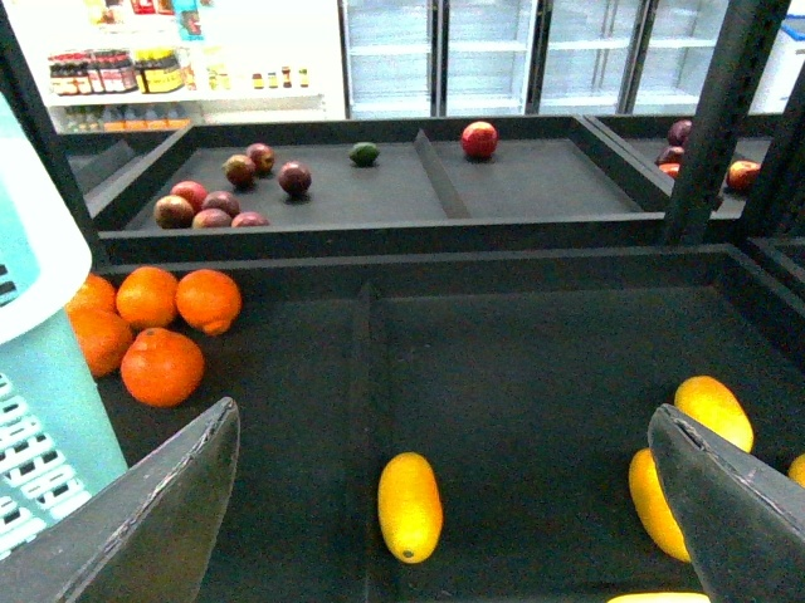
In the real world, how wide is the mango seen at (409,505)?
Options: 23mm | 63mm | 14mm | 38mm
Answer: 63mm
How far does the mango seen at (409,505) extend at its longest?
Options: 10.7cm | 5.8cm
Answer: 10.7cm
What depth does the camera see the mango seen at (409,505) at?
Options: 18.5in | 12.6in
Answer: 18.5in
